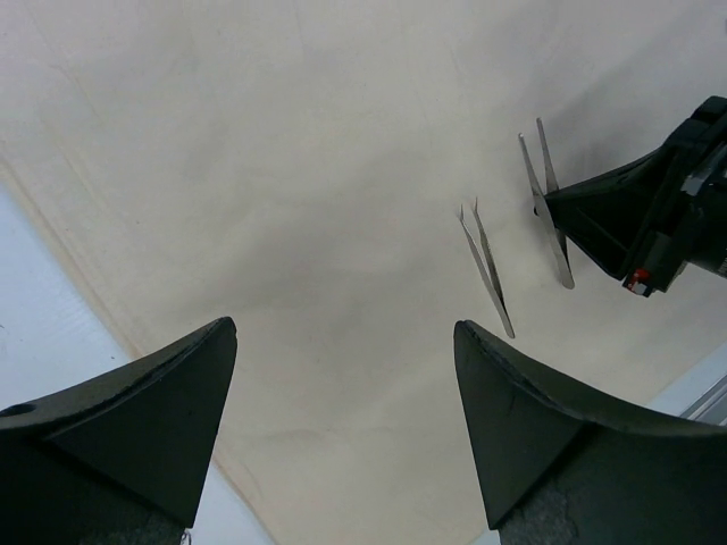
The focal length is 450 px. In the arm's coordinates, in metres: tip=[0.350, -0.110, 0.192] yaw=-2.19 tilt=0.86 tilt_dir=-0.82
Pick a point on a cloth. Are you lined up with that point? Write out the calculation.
Cloth: at (266, 164)
Where the gripper would land if lowered straight down: (302, 290)
Error right in the image ≈ -0.025 m
Error up in the image ≈ 0.088 m
Image right, in the arm's axes = (cos(yaw), sin(yaw)) = (cos(-2.19), sin(-2.19)) = (-0.580, -0.814)
Image up, in the arm's axes = (-sin(yaw), cos(yaw)) = (0.814, -0.580)
Move = error right × image right + error up × image up = -0.025 × (-0.580, -0.814) + 0.088 × (0.814, -0.580) = (0.086, -0.031) m
New position = tip + move = (0.350, -0.110) + (0.086, -0.031) = (0.436, -0.141) m
Distance to move = √(0.086² + (-0.031)²) = 0.091 m
Lined up (within 0.02 m)? 0.091 ≥ 0.02, so no
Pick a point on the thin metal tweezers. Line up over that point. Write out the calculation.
Thin metal tweezers: at (491, 278)
Where the gripper would land if lowered straight down: (302, 290)
Error right in the image ≈ 0.148 m
Error up in the image ≈ 0.007 m
Image right, in the arm's axes = (cos(yaw), sin(yaw)) = (cos(-2.19), sin(-2.19)) = (-0.580, -0.814)
Image up, in the arm's axes = (-sin(yaw), cos(yaw)) = (0.814, -0.580)
Move = error right × image right + error up × image up = 0.148 × (-0.580, -0.814) + 0.007 × (0.814, -0.580) = (-0.080, -0.125) m
New position = tip + move = (0.350, -0.110) + (-0.080, -0.125) = (0.270, -0.235) m
Distance to move = √((-0.080)² + (-0.125)²) = 0.148 m
Lined up before the move (within 0.02 m)? 0.148 ≥ 0.02, so no
